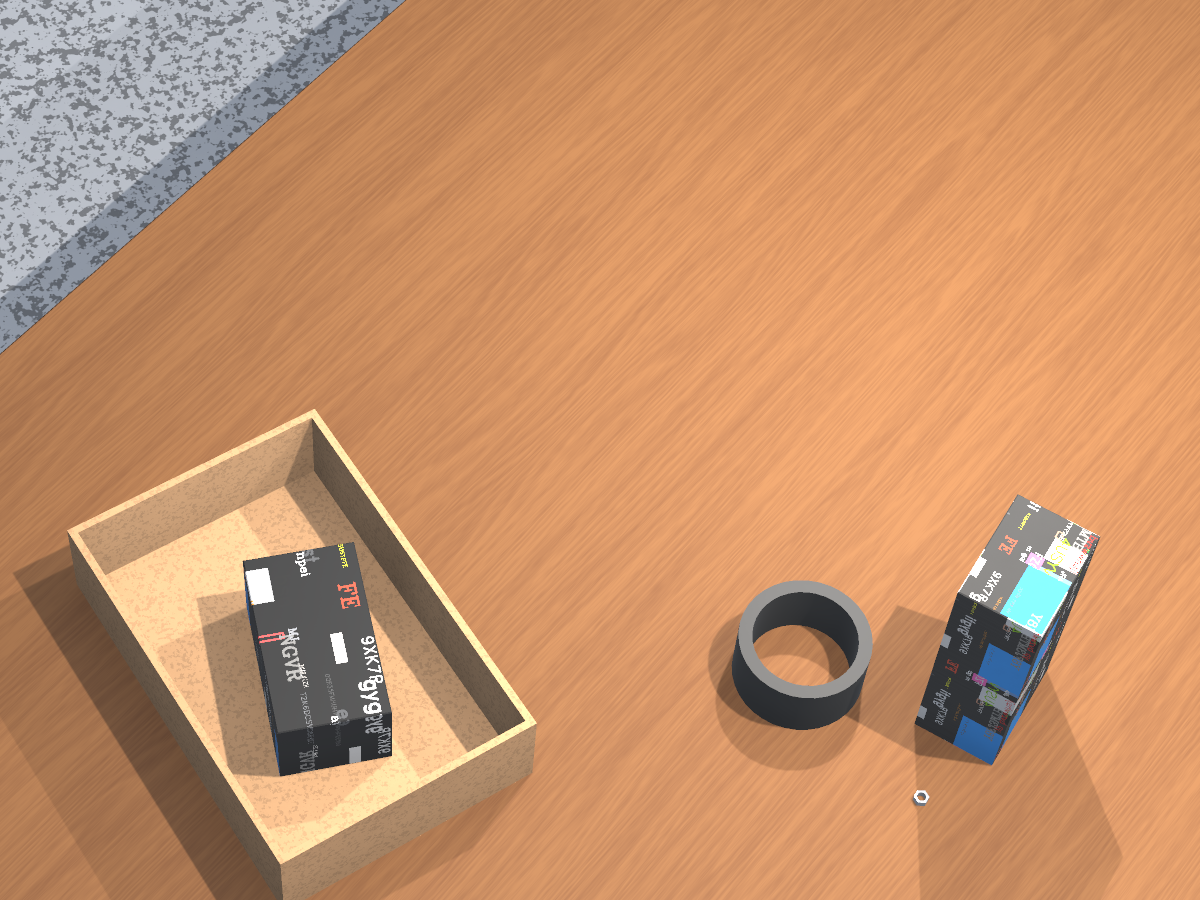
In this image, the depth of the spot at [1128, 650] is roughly 210 centimeters.
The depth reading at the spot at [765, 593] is 205 centimeters.
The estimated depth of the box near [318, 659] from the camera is 198 centimeters.
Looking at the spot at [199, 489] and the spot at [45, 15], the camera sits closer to the spot at [199, 489].
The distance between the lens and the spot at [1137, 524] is 216 centimeters.
